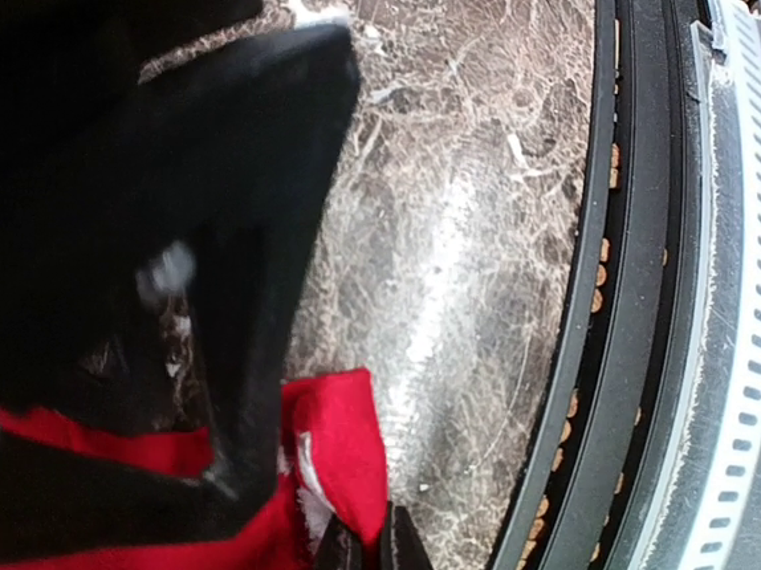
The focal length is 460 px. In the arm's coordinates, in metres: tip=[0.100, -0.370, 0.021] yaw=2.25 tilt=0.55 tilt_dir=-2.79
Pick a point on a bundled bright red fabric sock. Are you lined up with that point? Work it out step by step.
Bundled bright red fabric sock: pixel (330, 461)
Where the gripper would land: (357, 483)
Error right in the image ≈ -0.009 m
Error up in the image ≈ 0.015 m
Image right, in the arm's axes = (cos(yaw), sin(yaw)) = (cos(2.25), sin(2.25)) = (-0.628, 0.778)
Image up, in the arm's axes = (-sin(yaw), cos(yaw)) = (-0.778, -0.628)
Move = error right * image right + error up * image up = -0.009 * (-0.628, 0.778) + 0.015 * (-0.778, -0.628) = (-0.006, -0.016) m
Goal = tip + move = (0.100, -0.370) + (-0.006, -0.016) = (0.094, -0.386) m
Distance to move = sqrt((-0.006)^2 + (-0.016)^2) = 0.017 m
Lined up (within 0.02 m)? 0.017 < 0.02, so yes
